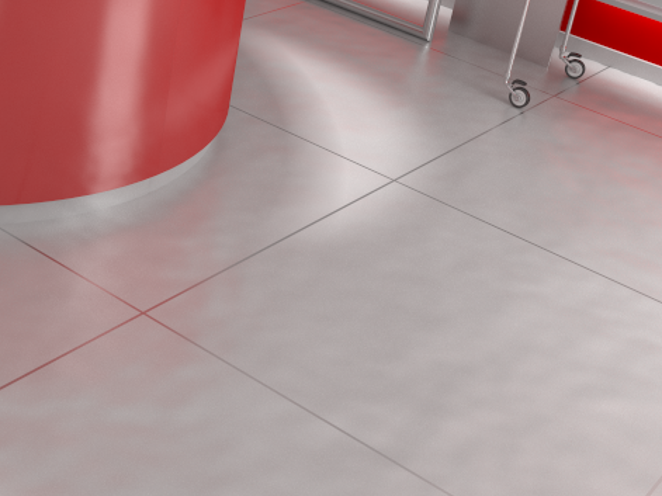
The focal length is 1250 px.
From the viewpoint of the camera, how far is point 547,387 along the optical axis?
155 inches

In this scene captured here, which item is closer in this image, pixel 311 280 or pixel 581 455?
pixel 581 455

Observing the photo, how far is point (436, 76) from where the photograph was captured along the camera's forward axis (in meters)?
6.12

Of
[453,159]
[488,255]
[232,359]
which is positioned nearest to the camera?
[232,359]

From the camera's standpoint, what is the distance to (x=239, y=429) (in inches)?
136

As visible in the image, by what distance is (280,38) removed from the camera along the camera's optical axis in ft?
20.4

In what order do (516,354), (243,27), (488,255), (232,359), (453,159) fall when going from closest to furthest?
(232,359) → (516,354) → (488,255) → (453,159) → (243,27)

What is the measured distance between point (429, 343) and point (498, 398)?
0.31m

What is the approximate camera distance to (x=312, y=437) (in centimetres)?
350

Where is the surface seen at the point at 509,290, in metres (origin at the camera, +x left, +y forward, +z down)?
(-0.62, 4.42, 0.14)

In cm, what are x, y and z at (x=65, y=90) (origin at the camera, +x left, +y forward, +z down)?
(86, 398, -51)

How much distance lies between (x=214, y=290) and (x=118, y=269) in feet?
1.06

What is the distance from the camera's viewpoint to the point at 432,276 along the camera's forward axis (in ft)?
14.4

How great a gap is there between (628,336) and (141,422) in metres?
1.76

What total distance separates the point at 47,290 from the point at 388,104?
230cm

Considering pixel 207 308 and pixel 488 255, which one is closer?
pixel 207 308

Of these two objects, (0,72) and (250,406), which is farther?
(0,72)

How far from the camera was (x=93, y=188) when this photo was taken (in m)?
4.26

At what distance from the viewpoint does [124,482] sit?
319 centimetres

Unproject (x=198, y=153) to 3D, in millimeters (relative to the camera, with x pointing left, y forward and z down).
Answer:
(516, 4834, -368)

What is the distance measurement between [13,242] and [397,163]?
1741 millimetres

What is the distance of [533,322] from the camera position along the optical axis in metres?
4.26

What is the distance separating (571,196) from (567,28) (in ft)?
4.80
